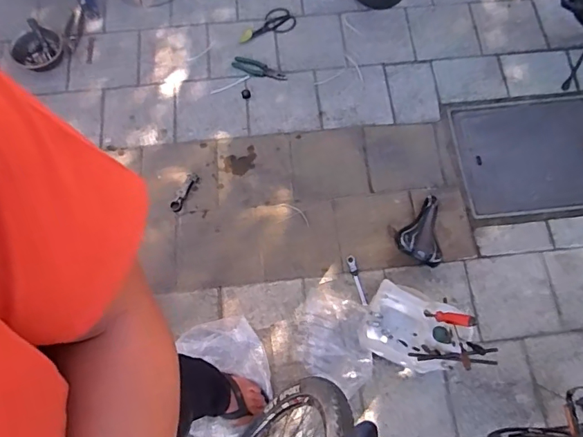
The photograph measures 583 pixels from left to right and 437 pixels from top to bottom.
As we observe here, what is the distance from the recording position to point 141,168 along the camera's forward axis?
1522mm

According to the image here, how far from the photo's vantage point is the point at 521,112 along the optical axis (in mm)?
1560

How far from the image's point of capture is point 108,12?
1.755 meters

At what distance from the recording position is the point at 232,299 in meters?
1.386

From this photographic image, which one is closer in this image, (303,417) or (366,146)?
(303,417)

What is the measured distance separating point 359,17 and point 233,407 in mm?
1357

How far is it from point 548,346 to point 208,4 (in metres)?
1.597

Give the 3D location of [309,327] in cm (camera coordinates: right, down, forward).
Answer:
(5.0, 30.1, 129.9)

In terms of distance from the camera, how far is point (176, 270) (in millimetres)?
1428

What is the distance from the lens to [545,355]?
1.279 meters

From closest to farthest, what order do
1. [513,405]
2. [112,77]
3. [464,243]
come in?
[513,405] < [464,243] < [112,77]

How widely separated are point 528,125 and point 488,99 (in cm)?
15.7

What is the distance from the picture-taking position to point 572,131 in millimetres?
1536

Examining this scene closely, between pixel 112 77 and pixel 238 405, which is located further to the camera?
pixel 112 77

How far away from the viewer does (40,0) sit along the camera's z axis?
5.687 feet

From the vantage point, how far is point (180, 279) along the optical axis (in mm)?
1418

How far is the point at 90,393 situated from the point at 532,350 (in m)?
1.280

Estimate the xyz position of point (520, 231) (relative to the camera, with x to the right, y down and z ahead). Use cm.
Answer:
(70.7, 4.0, 142.5)

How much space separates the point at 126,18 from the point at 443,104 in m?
1.170

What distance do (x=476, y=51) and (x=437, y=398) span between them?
1.169m

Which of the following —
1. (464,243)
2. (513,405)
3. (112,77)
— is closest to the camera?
(513,405)

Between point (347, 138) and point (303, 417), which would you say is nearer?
point (303, 417)

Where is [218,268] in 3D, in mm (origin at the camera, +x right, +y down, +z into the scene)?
(-218, 151, 1427)
